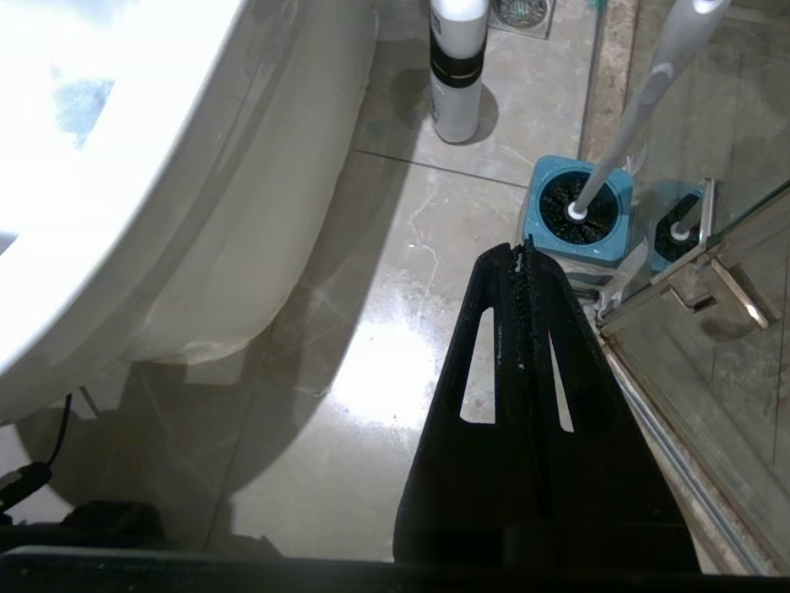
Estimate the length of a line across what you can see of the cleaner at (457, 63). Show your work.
Actual size ≈ 5.5 cm
Endpoints: (430, 63), (483, 63)
Size in the image = 483 − 430 = 53 px
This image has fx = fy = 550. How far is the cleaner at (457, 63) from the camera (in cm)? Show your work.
Distance = focal length × actual size ÷ size in the image = 550 × 5.5 ÷ 53 = 57.1 cm
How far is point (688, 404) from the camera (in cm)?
52.0
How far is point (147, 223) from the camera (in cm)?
28.2
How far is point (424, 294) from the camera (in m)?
0.665
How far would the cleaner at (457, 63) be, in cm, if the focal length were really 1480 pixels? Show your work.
Distance = focal length × actual size ÷ size in the image = 1480 × 5.5 ÷ 53 = 153.6 cm
